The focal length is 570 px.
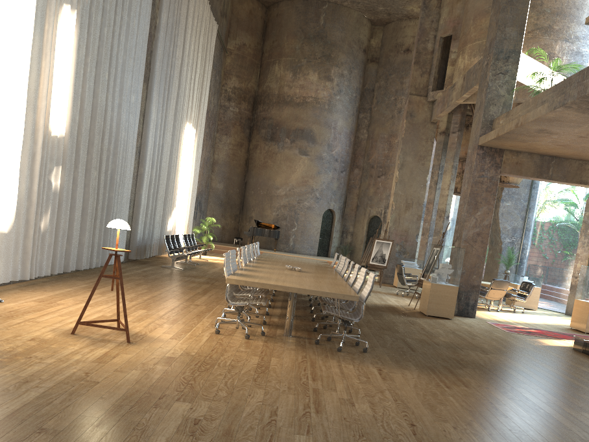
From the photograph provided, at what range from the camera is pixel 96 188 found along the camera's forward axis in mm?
11503

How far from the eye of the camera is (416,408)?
4969 mm

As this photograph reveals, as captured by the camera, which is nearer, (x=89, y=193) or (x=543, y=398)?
(x=543, y=398)

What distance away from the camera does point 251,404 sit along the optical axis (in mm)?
4457

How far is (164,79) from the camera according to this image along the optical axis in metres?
15.7

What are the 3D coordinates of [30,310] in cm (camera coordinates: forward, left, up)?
(699, 326, -110)

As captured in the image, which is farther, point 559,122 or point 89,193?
point 89,193

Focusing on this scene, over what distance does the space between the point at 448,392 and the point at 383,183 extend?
2167cm

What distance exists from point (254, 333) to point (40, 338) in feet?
8.90

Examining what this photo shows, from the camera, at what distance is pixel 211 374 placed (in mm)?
5183

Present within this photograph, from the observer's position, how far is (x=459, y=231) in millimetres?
13192

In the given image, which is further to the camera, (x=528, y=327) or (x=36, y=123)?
(x=528, y=327)

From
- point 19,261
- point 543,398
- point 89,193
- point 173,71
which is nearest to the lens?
point 543,398

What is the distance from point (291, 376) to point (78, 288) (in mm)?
5144

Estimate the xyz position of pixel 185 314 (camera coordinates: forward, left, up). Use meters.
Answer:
(8.22, 1.58, -1.36)

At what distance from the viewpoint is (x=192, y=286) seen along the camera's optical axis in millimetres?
11599

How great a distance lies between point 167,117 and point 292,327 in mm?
10455

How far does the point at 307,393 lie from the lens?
4.99 metres

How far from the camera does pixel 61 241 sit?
10.1m

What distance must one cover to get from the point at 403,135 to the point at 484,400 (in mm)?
15191

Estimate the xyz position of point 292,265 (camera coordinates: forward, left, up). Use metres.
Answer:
(10.67, 0.04, -0.84)

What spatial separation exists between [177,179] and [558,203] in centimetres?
2481

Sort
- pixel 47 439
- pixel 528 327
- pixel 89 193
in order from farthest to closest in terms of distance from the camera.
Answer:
pixel 528 327
pixel 89 193
pixel 47 439
